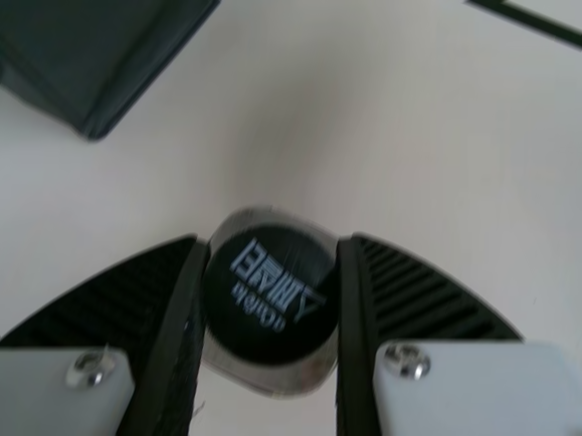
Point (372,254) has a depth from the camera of 0.113 meters.
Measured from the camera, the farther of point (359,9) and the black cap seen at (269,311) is point (359,9).
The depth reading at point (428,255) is 0.273 meters.
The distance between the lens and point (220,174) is 0.298 meters.
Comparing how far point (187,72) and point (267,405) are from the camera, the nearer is point (267,405).
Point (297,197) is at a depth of 0.290 meters.
